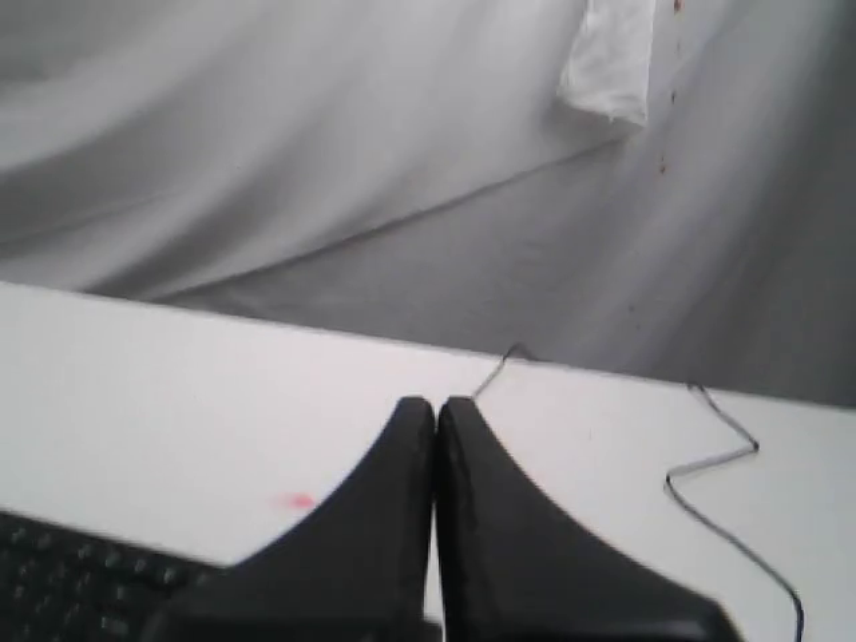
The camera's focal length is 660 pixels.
lateral correction for the keyboard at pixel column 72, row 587:
18.4 centimetres to the left
wrist image vertical delta from the gripper's centerline to the keyboard:
19.1 centimetres down
jaw tips to the keyboard forward along the approach axis:
17.3 centimetres
